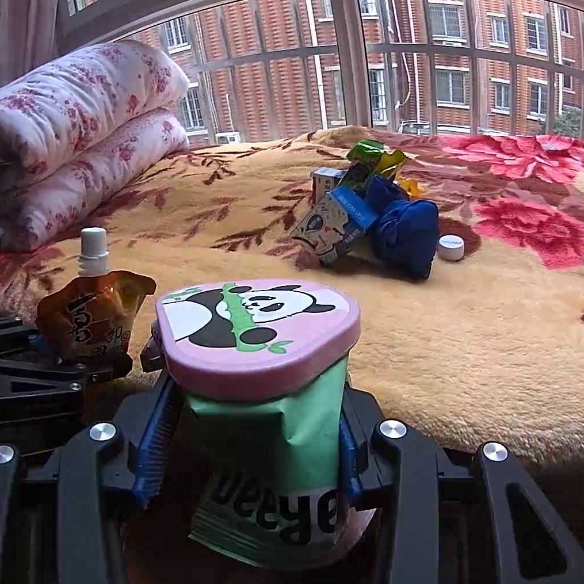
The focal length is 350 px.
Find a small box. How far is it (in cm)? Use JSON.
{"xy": [340, 219], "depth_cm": 32.6}
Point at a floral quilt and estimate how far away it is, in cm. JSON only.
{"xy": [541, 344], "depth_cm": 20.2}
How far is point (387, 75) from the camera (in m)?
0.726
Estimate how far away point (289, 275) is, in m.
0.341
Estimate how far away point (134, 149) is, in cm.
69.0
